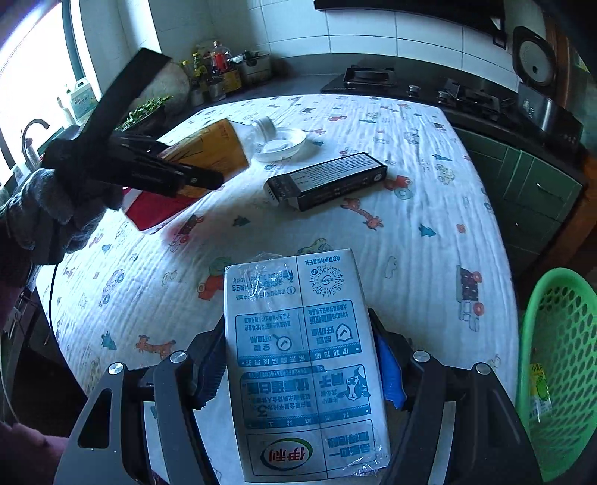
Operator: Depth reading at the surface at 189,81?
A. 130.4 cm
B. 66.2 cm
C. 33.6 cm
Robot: B. 66.2 cm
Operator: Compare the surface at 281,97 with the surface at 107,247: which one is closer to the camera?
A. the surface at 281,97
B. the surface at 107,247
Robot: B. the surface at 107,247
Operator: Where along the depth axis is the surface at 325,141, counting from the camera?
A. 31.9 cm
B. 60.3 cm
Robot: A. 31.9 cm
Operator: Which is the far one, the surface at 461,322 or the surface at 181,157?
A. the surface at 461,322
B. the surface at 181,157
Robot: B. the surface at 181,157
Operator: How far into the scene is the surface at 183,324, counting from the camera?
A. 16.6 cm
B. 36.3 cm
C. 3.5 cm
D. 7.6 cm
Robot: A. 16.6 cm
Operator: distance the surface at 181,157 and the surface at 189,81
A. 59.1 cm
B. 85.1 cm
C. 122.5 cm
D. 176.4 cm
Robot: B. 85.1 cm
